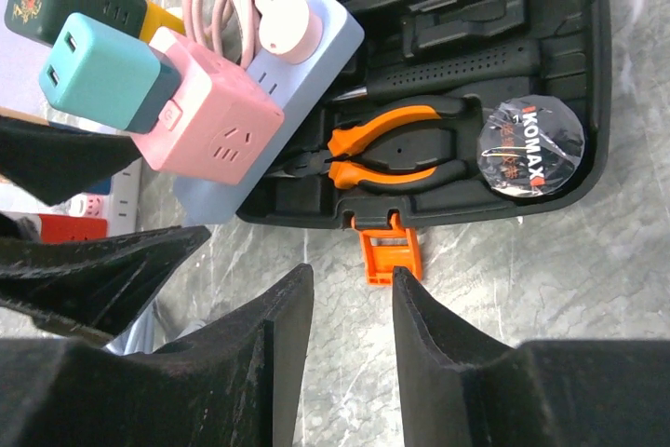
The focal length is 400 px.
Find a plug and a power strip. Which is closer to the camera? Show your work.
Plug: at (108, 83), depth ≈ 18.2 cm
Power strip: at (297, 84), depth ≈ 24.6 cm
Depths: 18.2 < 24.6
Closer: plug
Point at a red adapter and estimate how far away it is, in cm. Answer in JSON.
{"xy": [209, 135], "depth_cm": 21.9}
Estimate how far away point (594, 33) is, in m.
0.190
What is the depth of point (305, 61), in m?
0.245
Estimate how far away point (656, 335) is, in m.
0.195
